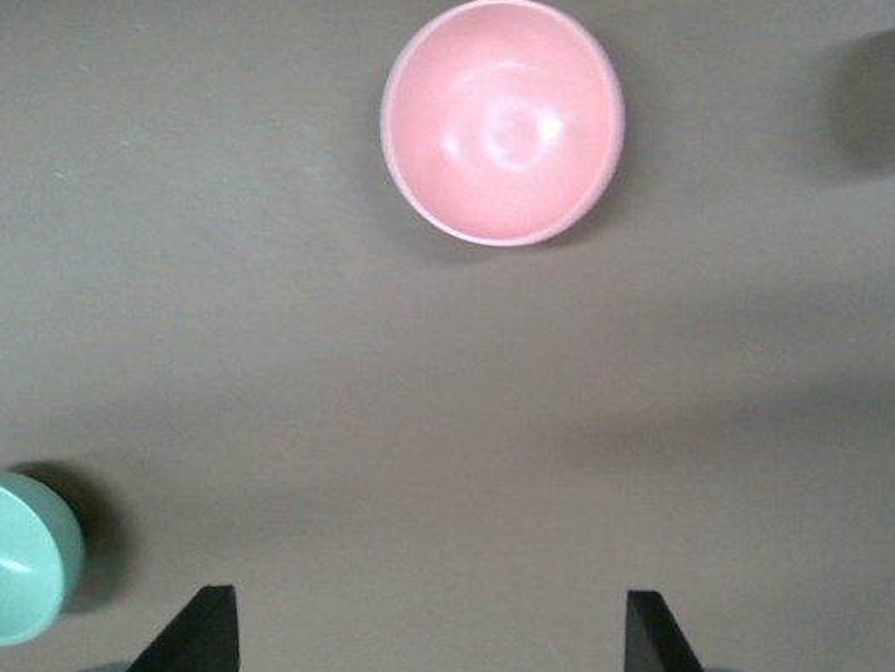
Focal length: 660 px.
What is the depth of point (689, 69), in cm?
40.8
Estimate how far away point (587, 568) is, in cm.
48.5
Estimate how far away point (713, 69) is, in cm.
40.6
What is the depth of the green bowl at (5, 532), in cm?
50.9
